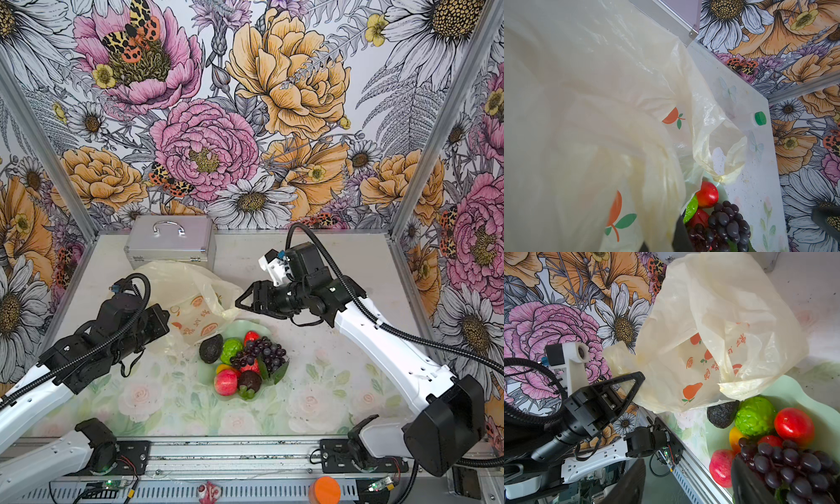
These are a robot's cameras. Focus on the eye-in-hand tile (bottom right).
(1) need to line the fingers up with the dish at pixel (835, 418), which way, left or right?
Solution: right
(2) how much further forward from the fingertips to the dish at pixel (835, 418)
(in metres) A rough figure will do.
Solution: around 0.08 metres
